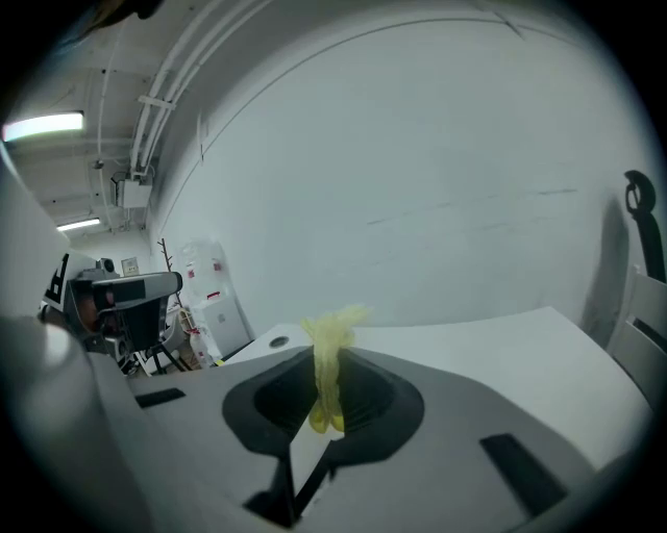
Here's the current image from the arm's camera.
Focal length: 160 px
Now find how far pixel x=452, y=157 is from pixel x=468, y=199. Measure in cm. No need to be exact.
around 17 centimeters
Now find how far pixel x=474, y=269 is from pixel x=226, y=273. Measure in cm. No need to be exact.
around 155 centimeters
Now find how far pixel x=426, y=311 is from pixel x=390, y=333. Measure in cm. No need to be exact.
around 32 centimeters
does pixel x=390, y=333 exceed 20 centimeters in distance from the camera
yep
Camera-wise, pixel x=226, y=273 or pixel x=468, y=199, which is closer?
pixel x=468, y=199
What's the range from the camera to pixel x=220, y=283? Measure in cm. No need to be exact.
around 112 centimeters
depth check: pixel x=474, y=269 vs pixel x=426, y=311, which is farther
pixel x=426, y=311
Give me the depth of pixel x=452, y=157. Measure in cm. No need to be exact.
around 43 centimeters
